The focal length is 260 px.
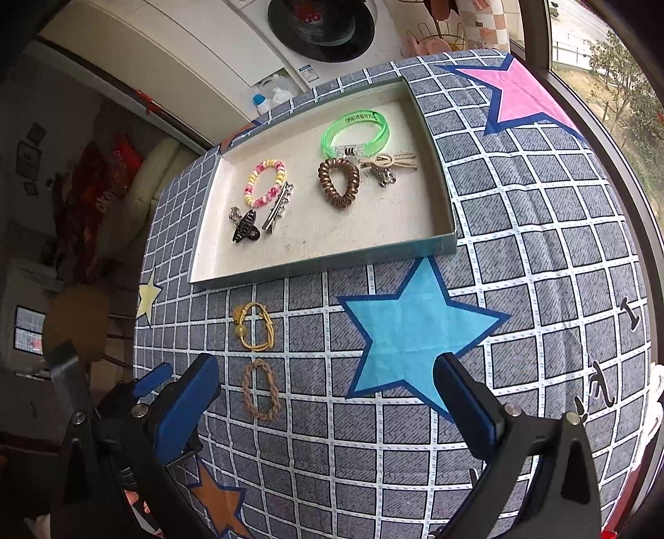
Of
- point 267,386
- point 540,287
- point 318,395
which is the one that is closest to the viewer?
point 540,287

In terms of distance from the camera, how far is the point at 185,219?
15.75 inches

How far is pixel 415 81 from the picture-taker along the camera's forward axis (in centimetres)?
23.9

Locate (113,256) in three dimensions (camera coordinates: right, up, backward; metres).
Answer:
(-1.418, 0.181, -1.269)

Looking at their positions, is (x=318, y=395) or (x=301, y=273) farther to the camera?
(x=301, y=273)

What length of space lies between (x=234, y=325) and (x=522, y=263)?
288mm

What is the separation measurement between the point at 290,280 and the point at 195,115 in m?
1.136

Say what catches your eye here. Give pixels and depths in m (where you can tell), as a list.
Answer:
- blue star (410, 336): 0.184 m
- pink-yellow coil bracelet (265, 183)
- brown braided ring (261, 390)
- green wristband (356, 128): 0.258 m
- pink star (518, 95)
- brown coil tie (338, 182)

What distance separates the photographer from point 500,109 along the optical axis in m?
0.179

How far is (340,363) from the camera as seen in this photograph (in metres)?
0.205

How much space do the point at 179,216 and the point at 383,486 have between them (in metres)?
0.511

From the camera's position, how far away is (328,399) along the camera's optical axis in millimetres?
201

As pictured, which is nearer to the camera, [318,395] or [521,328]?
[521,328]

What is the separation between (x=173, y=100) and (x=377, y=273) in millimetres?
1195

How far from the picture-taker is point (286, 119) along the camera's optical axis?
282mm

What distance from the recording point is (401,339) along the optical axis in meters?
0.187

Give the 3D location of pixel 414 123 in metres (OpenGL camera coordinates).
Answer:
(0.095, 0.170, -0.222)

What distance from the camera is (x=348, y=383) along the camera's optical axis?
197 millimetres
